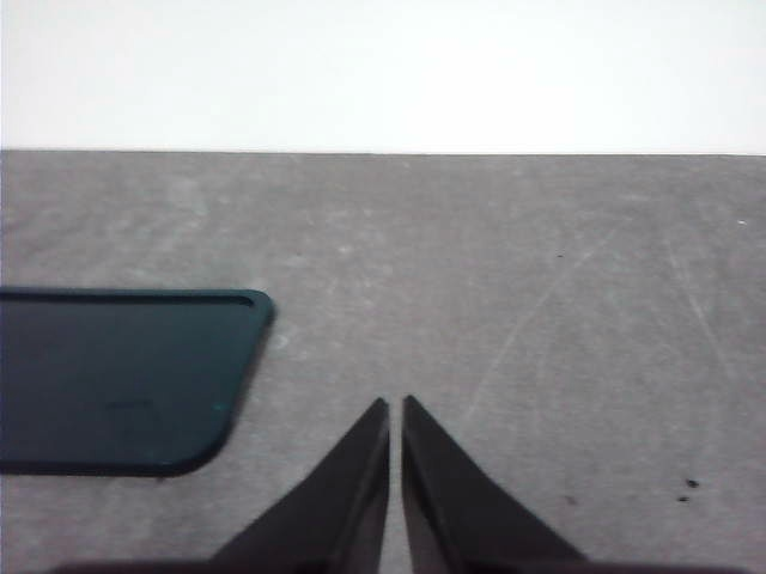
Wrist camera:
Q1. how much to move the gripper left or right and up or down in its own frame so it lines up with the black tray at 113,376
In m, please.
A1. 0.166 m left, 0.094 m down.

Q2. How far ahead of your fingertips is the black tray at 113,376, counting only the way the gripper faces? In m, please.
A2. 0.176 m.

